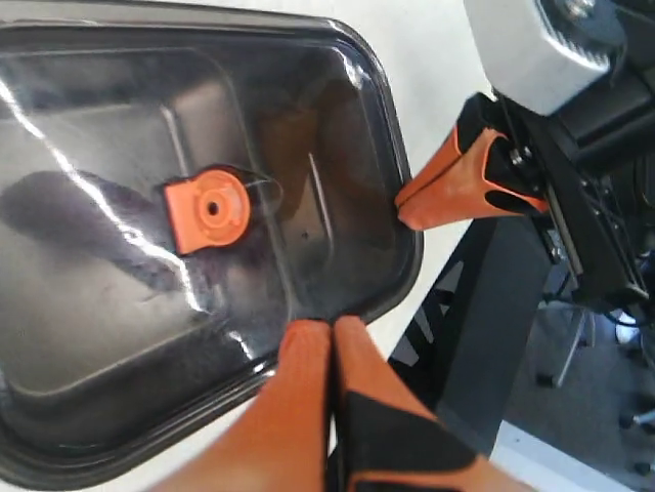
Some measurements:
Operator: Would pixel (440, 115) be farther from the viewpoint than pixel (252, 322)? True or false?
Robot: True.
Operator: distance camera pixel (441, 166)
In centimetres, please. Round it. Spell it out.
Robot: Twenty-eight centimetres.
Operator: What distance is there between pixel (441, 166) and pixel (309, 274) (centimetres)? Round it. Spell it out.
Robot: Ten centimetres.
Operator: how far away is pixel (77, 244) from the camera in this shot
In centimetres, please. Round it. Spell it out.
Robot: Twenty-two centimetres.
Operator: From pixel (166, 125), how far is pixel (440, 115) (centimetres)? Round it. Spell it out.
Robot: Twenty-five centimetres.
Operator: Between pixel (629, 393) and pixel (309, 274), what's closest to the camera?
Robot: Pixel (309, 274).
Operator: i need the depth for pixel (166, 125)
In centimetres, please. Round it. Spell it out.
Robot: Twenty-five centimetres.
